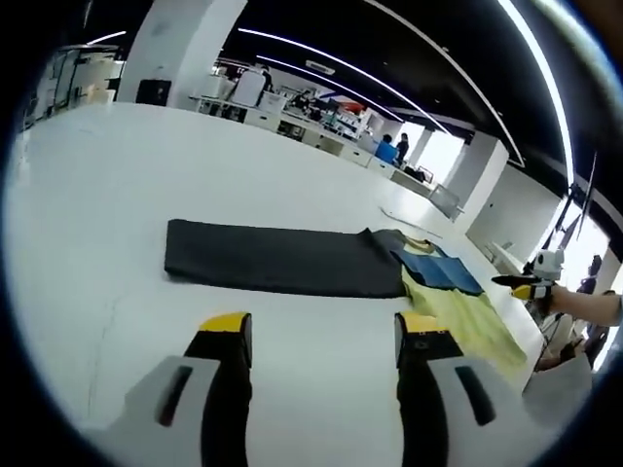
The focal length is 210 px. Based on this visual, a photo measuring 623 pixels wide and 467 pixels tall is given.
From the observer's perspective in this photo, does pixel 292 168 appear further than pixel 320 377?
Yes

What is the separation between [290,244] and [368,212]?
301 mm

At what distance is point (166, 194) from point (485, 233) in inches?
217.95

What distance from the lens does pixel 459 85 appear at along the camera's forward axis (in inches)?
90.57

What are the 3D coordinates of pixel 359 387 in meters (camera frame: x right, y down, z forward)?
(0.033, 0.139, 0.136)

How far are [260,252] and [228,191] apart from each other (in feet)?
0.486

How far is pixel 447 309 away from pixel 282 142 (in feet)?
2.738

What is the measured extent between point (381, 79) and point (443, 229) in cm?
483.7

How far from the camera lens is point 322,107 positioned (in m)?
5.203

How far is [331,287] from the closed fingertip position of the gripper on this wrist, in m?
0.110

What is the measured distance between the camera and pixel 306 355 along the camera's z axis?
0.149m

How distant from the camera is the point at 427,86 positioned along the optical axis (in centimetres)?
308.8

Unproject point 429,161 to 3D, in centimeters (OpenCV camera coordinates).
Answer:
(320.1, -195.3, 523.6)

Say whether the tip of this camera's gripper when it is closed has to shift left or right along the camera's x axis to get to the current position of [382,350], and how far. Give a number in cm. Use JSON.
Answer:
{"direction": "right", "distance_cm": 6.6}

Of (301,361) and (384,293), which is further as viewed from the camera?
(384,293)

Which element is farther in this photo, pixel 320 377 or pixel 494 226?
pixel 494 226

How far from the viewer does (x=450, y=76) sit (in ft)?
7.348

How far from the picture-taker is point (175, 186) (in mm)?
257

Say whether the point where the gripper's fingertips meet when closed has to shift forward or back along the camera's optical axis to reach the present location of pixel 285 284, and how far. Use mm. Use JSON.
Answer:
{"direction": "forward", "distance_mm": 82}

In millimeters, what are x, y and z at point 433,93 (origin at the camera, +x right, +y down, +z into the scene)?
(2457, -2937, 3271)

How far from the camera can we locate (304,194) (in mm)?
436

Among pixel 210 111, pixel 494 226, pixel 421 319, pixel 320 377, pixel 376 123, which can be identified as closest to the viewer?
pixel 421 319

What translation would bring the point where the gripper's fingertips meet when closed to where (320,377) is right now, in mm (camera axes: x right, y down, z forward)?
(2, 72, 12)

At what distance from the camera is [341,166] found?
0.864 metres

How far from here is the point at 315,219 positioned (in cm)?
36.0

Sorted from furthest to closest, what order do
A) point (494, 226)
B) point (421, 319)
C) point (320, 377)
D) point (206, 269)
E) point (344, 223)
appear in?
point (494, 226)
point (344, 223)
point (206, 269)
point (320, 377)
point (421, 319)

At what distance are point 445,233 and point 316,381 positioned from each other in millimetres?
799
